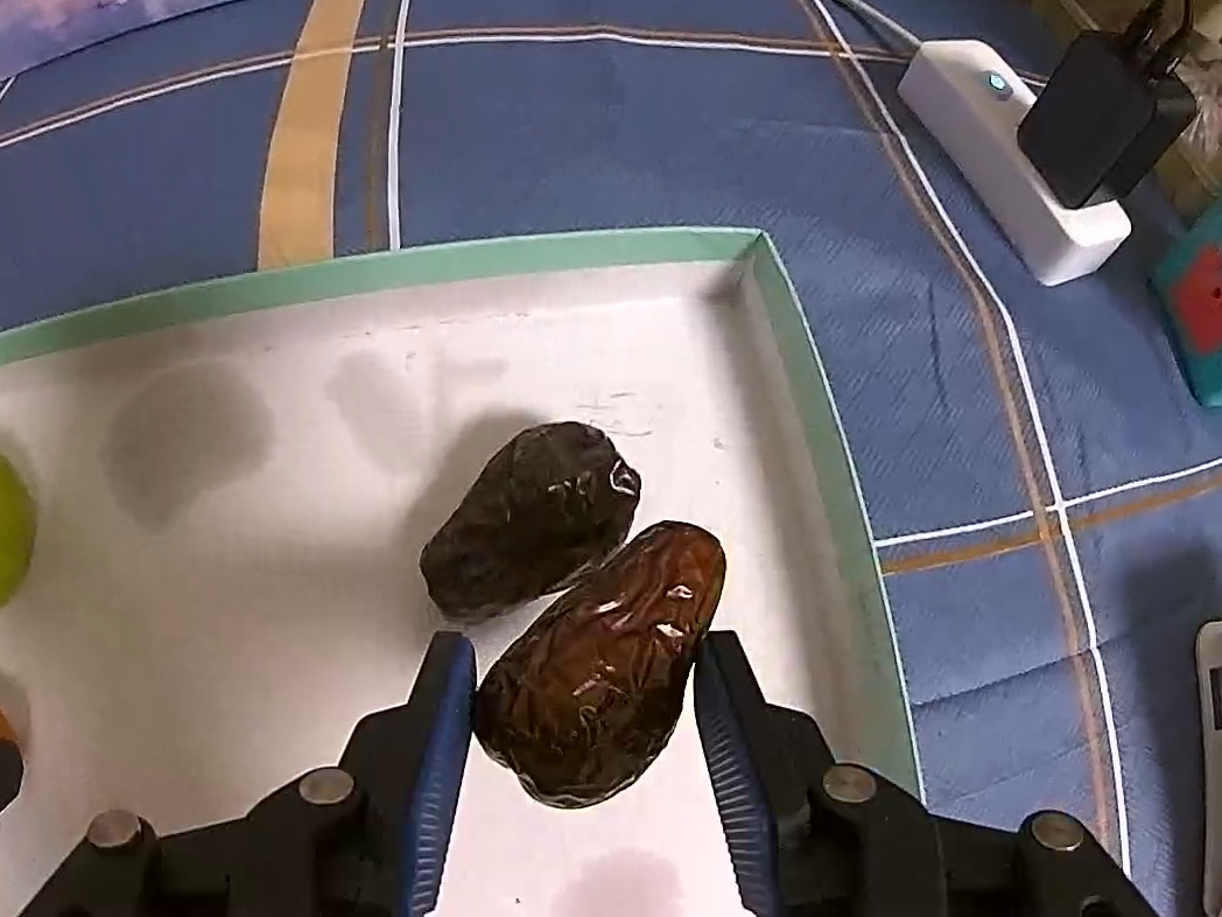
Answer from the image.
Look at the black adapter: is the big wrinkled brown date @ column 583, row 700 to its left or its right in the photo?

left

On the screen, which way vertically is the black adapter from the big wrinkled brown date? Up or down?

up

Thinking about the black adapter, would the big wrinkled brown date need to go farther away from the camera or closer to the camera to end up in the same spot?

farther

